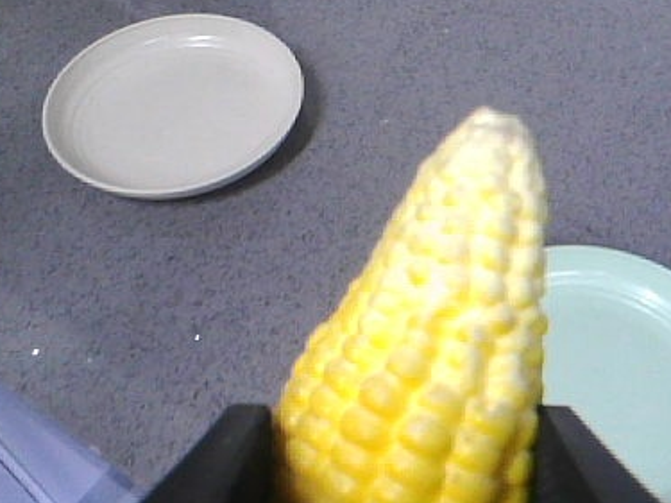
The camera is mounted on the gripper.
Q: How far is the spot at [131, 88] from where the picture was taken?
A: 28.9 inches
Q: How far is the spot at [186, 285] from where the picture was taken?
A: 24.2 inches
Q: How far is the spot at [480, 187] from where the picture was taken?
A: 4.5 inches
